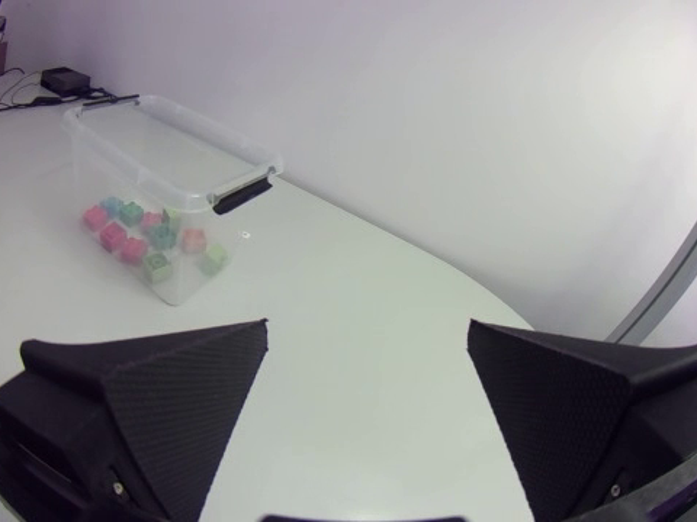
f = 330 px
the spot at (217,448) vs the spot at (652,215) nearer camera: the spot at (217,448)
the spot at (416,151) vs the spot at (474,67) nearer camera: the spot at (474,67)
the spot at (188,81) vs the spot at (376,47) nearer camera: the spot at (376,47)
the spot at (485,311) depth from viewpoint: 658 mm
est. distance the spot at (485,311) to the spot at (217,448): 674 mm
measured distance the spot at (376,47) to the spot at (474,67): 207 mm
